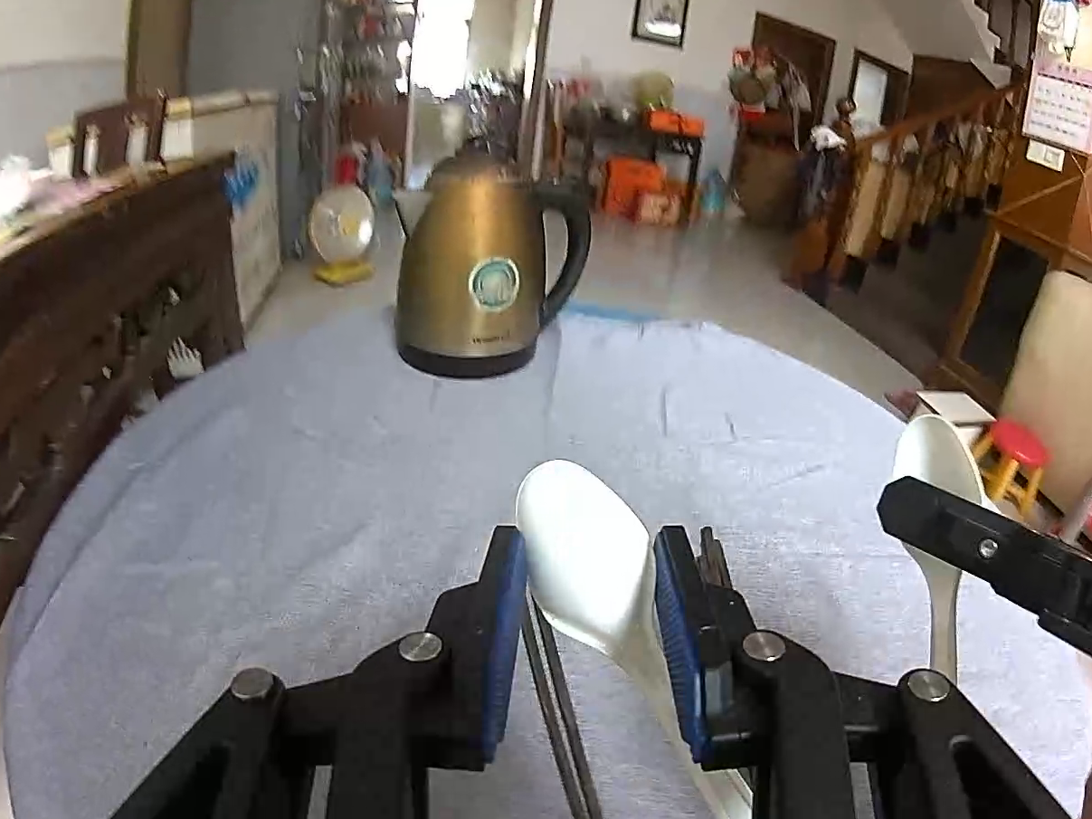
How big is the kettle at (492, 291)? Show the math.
Actual size ≈ 21.6 cm
Edges: (492, 157), (493, 374)
Size in the image = √((493 - 492)² + (374 - 157)²) = 217 px
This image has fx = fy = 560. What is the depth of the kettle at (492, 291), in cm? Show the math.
Distance = focal length × actual size / size in the image = 560 × 21.6 / 217 = 55.7 cm
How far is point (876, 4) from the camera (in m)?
3.959
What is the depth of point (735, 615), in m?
0.086
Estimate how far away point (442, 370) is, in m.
0.548
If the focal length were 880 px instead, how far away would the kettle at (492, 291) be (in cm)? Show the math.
Distance = focal length × actual size / size in the image = 880 × 21.6 / 217 = 87.6 cm
